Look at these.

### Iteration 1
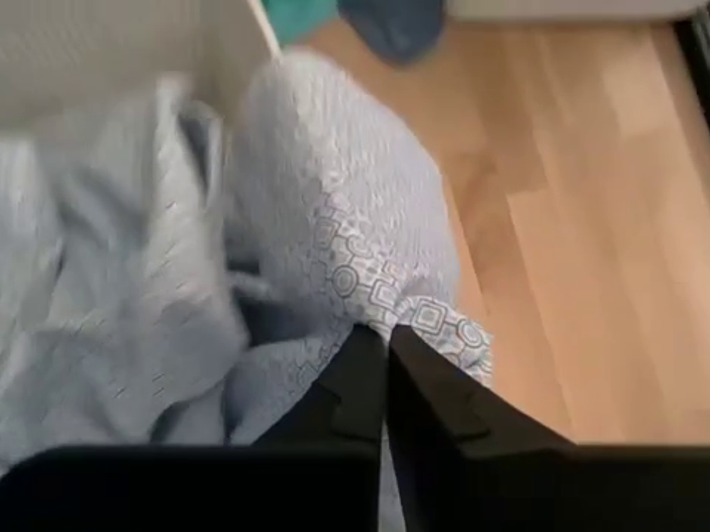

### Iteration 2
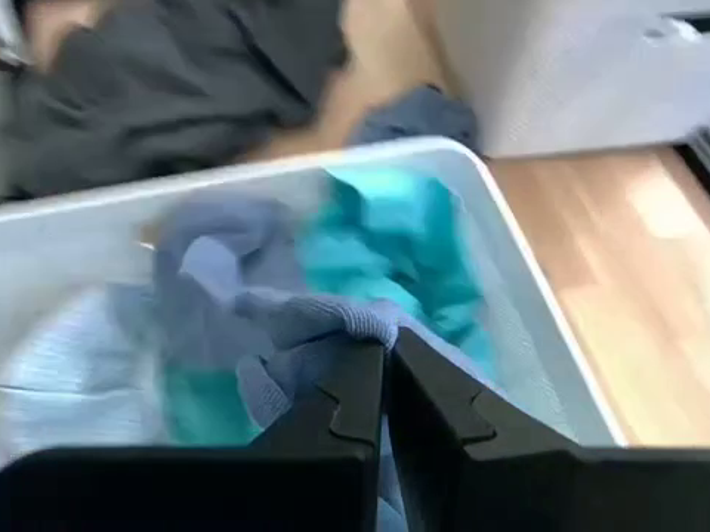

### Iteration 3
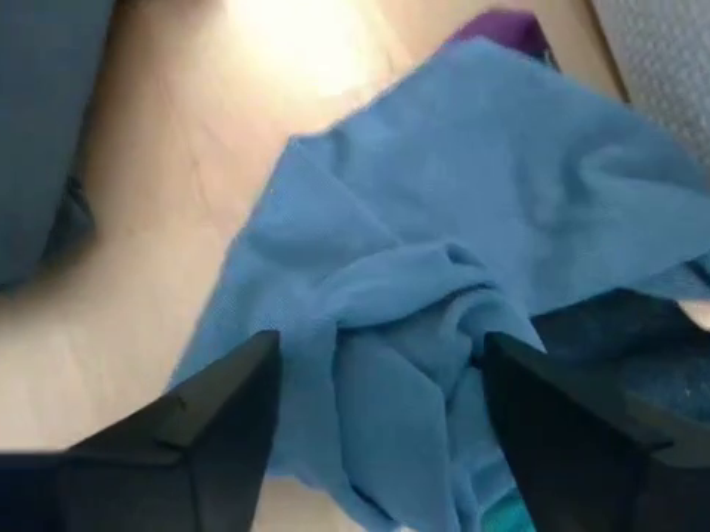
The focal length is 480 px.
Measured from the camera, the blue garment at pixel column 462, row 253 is 12.0cm away.
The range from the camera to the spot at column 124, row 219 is 15.2cm.
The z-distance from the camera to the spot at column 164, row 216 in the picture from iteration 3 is 15.2cm.
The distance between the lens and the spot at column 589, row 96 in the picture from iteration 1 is 46.0cm.
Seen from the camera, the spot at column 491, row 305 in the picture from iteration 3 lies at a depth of 11.4cm.
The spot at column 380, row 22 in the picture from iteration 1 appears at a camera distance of 42.0cm.
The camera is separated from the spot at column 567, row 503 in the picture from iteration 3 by 7.5cm.
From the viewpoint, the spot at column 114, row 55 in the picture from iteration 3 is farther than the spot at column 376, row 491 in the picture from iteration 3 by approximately 5.7cm.
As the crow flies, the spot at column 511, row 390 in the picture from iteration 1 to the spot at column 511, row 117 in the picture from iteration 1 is 24.4cm.
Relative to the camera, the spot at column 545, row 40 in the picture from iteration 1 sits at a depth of 46.0cm.
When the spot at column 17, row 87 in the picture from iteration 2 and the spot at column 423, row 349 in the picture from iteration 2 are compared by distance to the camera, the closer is the spot at column 423, row 349 in the picture from iteration 2.
